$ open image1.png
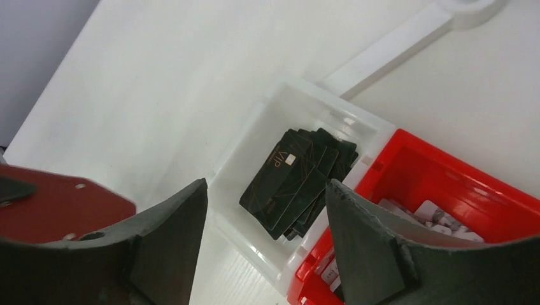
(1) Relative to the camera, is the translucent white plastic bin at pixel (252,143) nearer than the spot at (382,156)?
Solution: Nope.
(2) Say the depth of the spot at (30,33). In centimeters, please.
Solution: 54.1
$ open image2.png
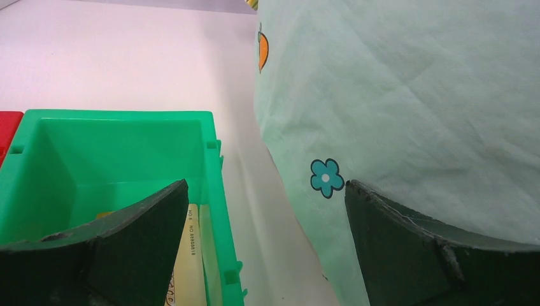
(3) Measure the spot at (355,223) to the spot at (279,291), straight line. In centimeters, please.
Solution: 11.8
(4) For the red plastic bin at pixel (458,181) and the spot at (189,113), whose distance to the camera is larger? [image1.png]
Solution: spot at (189,113)
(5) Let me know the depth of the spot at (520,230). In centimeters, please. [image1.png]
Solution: 19.9
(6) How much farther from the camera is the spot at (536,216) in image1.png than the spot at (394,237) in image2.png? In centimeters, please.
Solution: 7.9
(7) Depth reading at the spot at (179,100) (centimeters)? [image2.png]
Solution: 33.4
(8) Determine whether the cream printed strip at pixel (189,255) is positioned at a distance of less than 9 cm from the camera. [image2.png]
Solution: Nope.
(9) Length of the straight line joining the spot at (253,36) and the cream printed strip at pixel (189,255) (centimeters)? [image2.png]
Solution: 39.3
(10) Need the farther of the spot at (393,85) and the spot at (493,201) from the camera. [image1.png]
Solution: spot at (393,85)
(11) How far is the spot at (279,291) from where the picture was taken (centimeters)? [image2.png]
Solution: 21.5
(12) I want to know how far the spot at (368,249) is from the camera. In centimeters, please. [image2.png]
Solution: 11.4
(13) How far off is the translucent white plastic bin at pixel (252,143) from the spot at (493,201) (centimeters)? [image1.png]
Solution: 20.4
